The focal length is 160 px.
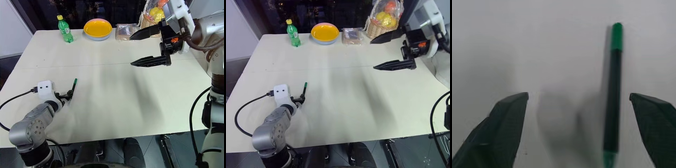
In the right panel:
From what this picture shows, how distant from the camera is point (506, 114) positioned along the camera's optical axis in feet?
0.22

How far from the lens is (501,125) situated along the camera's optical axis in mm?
64

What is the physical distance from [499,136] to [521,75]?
6.9 centimetres

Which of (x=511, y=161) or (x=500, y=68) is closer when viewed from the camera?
(x=511, y=161)

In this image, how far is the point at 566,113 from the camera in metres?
0.12

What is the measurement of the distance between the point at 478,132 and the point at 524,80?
66 millimetres

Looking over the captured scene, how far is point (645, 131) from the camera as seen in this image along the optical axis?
0.264ft

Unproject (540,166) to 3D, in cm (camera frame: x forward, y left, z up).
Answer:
(10.1, 1.6, -5.4)

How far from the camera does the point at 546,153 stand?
0.344 feet

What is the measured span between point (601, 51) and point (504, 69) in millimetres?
84

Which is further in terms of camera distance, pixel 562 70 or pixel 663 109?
pixel 562 70

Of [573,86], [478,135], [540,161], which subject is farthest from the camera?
[573,86]

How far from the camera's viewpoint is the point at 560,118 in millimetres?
115

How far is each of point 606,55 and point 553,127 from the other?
7.6 cm

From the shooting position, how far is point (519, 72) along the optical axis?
12.5 cm

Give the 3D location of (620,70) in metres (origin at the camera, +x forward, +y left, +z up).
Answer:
(0.128, -0.047, 0.011)

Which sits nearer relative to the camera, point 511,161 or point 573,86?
point 511,161

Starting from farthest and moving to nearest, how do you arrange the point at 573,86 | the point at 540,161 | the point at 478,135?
the point at 573,86 → the point at 540,161 → the point at 478,135

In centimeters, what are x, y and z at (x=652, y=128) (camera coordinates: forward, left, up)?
(7.5, -4.3, -2.2)

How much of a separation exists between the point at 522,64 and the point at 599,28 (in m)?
0.08

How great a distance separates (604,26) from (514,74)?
0.311 ft

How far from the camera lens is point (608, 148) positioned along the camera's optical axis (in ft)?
0.34

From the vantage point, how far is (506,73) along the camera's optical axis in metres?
0.12
